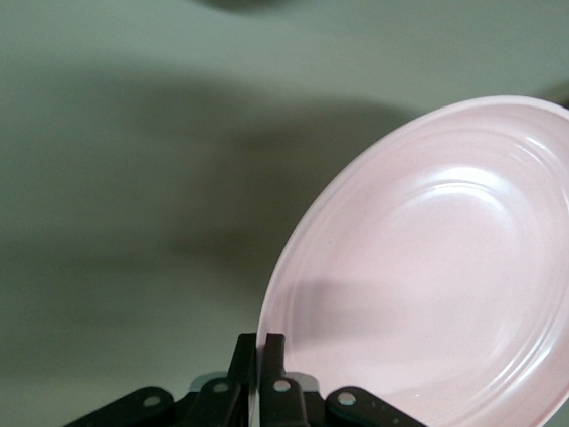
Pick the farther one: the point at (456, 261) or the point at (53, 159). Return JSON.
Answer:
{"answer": "point at (53, 159)"}
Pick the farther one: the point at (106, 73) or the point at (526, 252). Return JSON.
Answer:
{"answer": "point at (106, 73)"}
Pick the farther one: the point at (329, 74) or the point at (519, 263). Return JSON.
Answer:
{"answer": "point at (329, 74)"}
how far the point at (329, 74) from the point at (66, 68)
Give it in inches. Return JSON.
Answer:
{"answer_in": 6.8}
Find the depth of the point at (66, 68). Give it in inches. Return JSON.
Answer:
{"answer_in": 9.6}
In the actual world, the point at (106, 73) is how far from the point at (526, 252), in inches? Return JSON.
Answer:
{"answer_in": 10.5}
